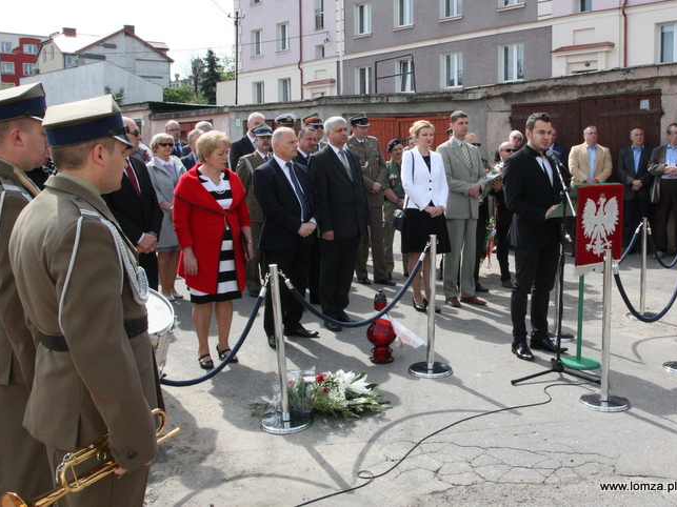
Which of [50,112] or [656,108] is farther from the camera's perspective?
[656,108]

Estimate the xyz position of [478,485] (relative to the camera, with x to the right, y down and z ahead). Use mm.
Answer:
(812, 1346, 3780)

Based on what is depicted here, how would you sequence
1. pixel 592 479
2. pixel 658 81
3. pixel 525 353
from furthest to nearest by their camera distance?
pixel 658 81
pixel 525 353
pixel 592 479

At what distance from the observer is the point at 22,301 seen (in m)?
2.36

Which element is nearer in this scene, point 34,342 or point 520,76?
point 34,342

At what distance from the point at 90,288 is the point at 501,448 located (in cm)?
303

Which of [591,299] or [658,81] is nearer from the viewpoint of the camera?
[591,299]

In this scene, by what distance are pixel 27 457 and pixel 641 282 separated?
22.9 feet

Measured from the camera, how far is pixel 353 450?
4.27 m

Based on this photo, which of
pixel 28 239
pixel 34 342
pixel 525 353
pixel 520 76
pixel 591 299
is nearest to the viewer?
pixel 28 239

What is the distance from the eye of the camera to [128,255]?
2443 mm

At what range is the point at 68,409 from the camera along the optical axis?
88.8 inches

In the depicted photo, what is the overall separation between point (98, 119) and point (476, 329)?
5441 millimetres

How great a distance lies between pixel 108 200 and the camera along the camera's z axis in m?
6.54

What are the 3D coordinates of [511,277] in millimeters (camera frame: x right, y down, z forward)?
(2577, 354, 9729)

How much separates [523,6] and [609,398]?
2534 cm

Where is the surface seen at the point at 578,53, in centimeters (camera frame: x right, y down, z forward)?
(940, -786, 2554)

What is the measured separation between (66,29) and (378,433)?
228ft

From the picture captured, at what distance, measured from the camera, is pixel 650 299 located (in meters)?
8.35

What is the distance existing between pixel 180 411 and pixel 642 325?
5042 mm

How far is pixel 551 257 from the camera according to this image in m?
6.06

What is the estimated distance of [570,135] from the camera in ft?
43.0

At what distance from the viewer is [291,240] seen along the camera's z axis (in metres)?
6.47
